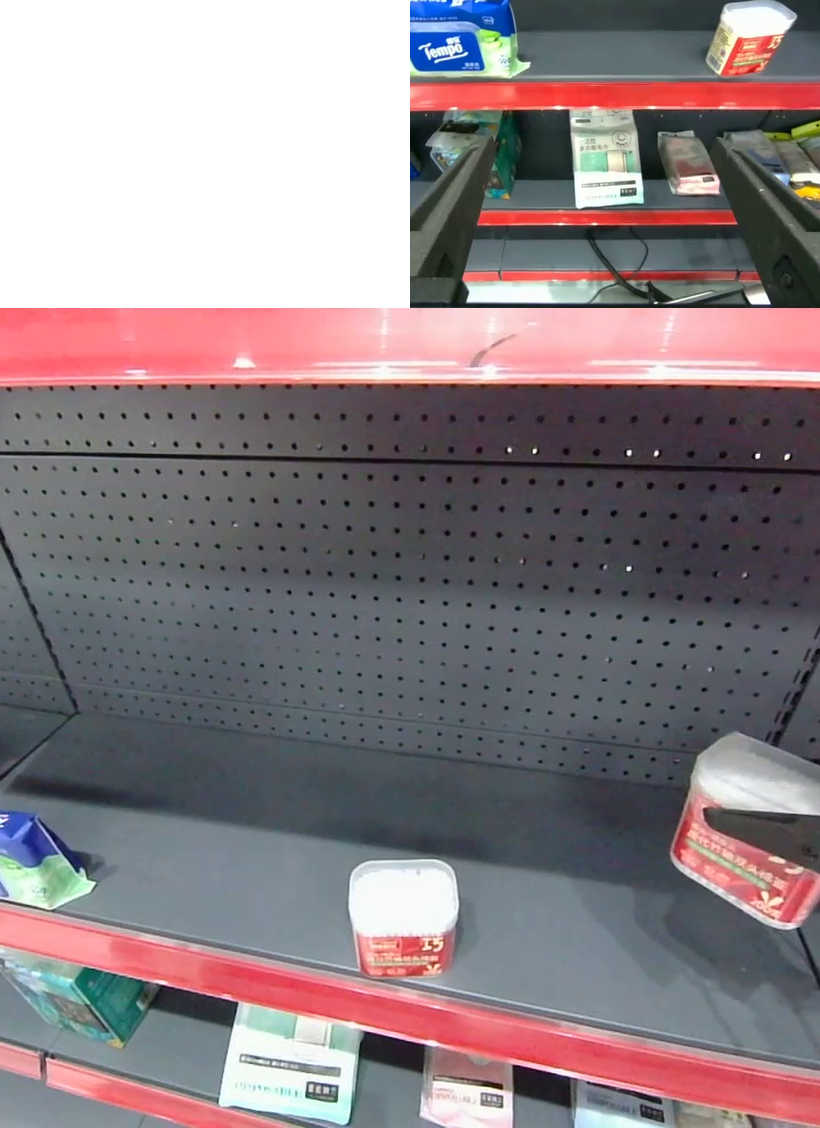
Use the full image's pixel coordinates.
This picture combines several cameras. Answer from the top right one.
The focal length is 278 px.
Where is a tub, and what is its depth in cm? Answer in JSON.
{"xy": [748, 36], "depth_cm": 35.1}
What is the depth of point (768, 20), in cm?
35.9
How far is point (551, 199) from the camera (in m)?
0.74
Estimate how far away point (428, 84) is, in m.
0.40
